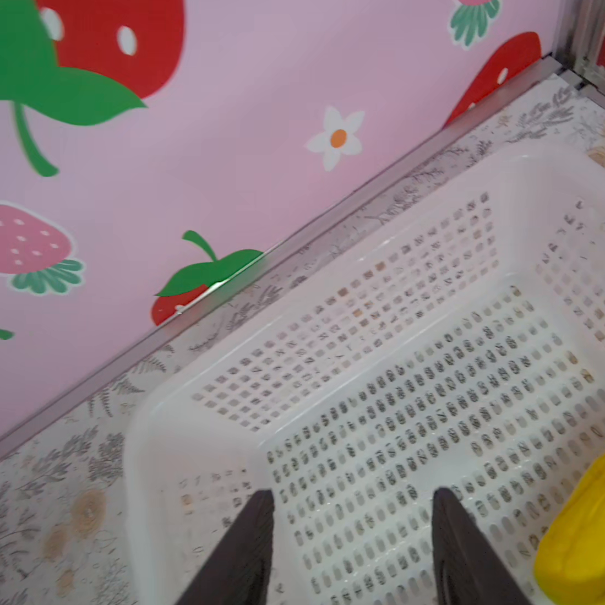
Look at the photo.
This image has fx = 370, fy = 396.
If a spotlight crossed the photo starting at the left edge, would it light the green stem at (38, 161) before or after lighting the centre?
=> Before.
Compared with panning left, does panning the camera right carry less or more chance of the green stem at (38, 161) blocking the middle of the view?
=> Less.
